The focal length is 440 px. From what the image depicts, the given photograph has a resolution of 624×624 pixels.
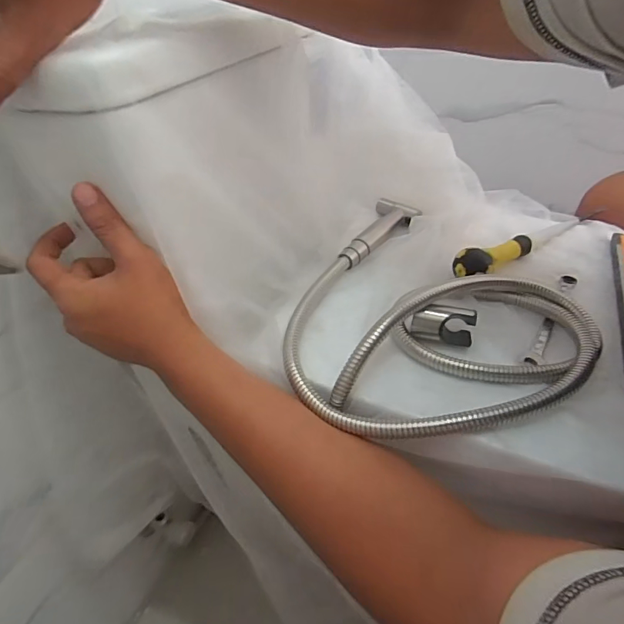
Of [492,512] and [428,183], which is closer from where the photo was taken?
[492,512]

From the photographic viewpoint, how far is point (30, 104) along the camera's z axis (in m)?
0.29

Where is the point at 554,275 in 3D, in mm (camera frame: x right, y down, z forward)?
(241, -36, 436)

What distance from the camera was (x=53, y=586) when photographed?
46.2cm

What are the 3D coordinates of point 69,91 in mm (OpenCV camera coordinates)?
(-147, -133, 265)

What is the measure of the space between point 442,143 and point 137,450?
0.48 meters

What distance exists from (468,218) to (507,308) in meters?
0.13

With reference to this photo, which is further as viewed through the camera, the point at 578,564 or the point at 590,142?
the point at 590,142

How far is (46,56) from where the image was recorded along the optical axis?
0.875 feet

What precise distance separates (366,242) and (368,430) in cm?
22.1

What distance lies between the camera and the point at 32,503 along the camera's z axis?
414mm

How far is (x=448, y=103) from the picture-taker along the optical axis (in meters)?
0.71

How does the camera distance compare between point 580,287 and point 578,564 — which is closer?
point 578,564

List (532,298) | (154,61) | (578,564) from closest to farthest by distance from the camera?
(578,564), (154,61), (532,298)

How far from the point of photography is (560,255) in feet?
1.50

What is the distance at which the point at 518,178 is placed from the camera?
77.4 cm

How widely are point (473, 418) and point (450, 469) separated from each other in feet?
0.14

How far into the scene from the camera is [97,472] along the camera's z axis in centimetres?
45.1

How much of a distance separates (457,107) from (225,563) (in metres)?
0.81

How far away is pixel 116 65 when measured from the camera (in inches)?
10.25

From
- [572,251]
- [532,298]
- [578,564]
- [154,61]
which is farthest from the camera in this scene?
[572,251]

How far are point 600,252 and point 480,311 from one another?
16.3cm

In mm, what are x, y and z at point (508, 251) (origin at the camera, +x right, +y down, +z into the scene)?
(201, -62, 447)
